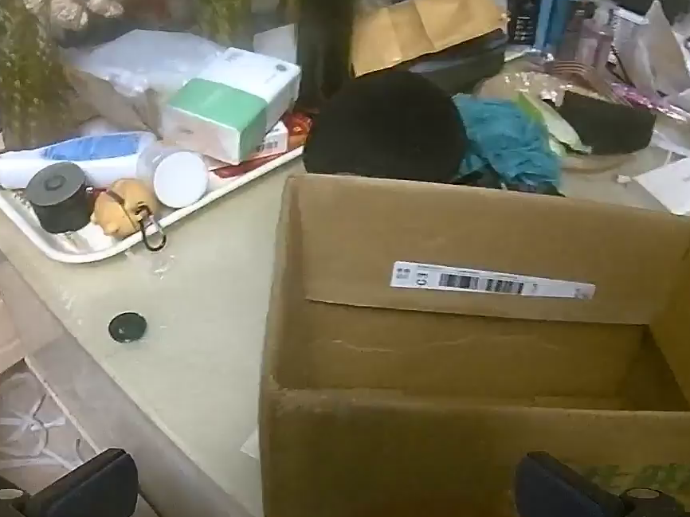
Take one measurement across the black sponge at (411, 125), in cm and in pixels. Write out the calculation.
Actual size: about 13.2 cm
Endpoints: (315, 118), (464, 130)
Apparent size = sqrt((464 - 315)^2 + (130 - 118)^2) = 149 px
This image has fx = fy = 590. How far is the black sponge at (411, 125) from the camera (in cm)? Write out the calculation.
Depth = focal length * actual size / apparent size = 590 * 13.2 / 149 = 52.3 cm
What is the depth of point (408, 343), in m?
0.378
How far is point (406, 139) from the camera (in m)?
0.491
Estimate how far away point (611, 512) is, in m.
0.095
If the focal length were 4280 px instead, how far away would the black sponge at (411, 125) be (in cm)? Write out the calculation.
Depth = focal length * actual size / apparent size = 4280 * 13.2 / 149 = 379.2 cm
